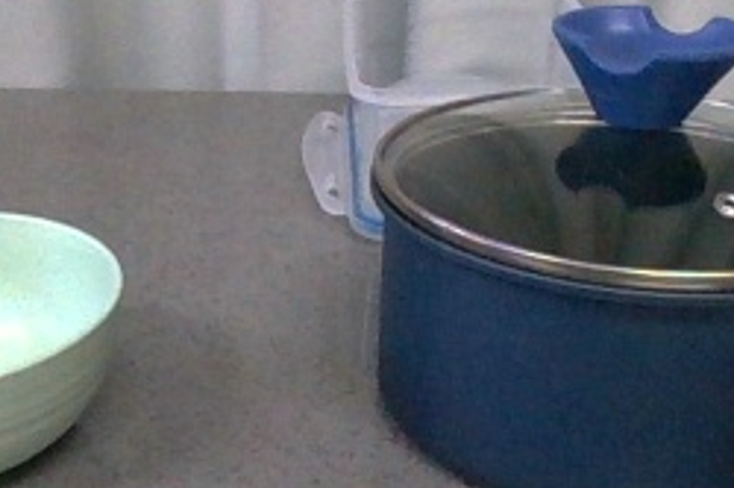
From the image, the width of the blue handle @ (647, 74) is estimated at 47 mm.
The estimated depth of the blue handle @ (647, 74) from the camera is 345 mm.
